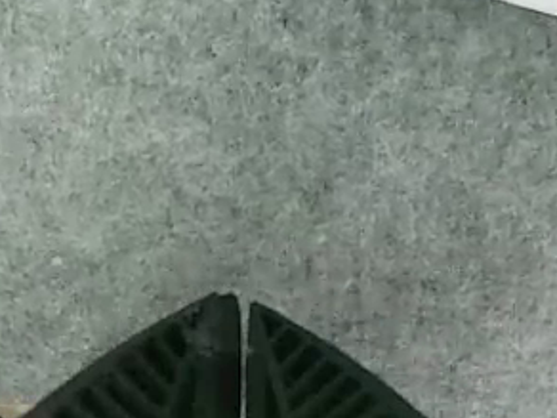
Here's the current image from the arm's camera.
1. Compute the depth of the spot at (100,199) in camera coordinates. Give it in inches. A rough figure will do. Number only.
9
2. Depth of the spot at (323,252) from the viewer in inches? A rough figure will do. Number only.
9
3. how far away is the spot at (262,94) from the camera in this shot
Give it in inches. A rough figure will do. Number only.
9
4. How far into the scene is the spot at (540,92), counting from the camera in inches? A rough figure will do. Number only.
9
5. Tell me how far into the scene the spot at (235,254) sits, measured from the camera. Give it in inches. A rough figure will do. Number only.
9
